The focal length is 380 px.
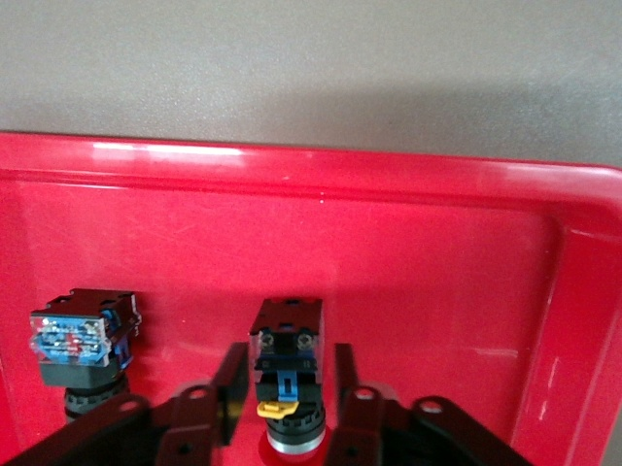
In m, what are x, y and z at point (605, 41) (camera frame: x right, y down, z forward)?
(0.116, -0.078, 0.149)

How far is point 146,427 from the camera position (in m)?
0.106

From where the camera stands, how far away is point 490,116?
15.9cm

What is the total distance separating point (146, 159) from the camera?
0.146 meters

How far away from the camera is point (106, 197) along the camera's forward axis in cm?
17.8

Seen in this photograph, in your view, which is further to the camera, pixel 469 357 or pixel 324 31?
pixel 469 357

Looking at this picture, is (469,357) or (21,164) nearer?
(21,164)

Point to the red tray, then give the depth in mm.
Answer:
(409, 243), 177 mm

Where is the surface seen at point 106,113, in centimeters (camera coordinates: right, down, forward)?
(-9.3, -5.6, 16.8)

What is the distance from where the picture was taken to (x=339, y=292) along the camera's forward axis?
18.6 centimetres

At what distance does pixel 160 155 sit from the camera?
145mm

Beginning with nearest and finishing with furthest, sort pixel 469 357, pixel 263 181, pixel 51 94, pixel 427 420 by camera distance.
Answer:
1. pixel 427 420
2. pixel 263 181
3. pixel 51 94
4. pixel 469 357

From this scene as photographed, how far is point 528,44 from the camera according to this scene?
151mm

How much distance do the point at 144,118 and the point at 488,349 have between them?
200 millimetres

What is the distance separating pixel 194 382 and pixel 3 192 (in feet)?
0.442

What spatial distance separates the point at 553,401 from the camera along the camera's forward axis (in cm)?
18.1

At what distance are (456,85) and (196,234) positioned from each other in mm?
134

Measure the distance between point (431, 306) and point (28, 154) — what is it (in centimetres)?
18.7
